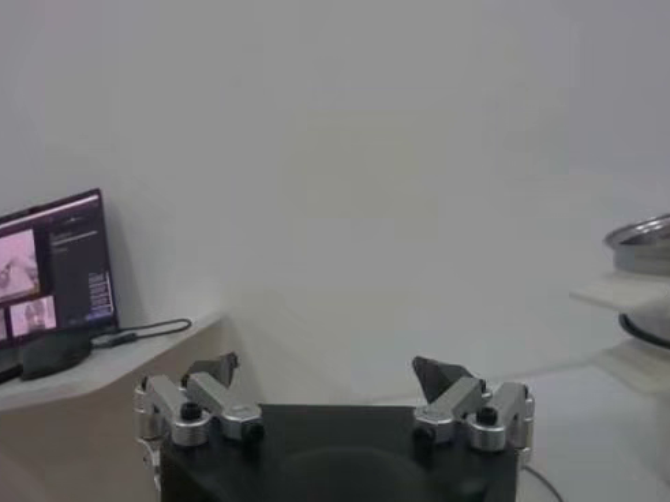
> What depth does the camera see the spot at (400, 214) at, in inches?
28.5 in.
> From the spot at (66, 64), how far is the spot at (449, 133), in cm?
71.0 cm.
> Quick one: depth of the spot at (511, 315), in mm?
702 mm.
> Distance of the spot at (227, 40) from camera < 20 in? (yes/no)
No.
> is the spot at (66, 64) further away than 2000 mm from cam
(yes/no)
No.
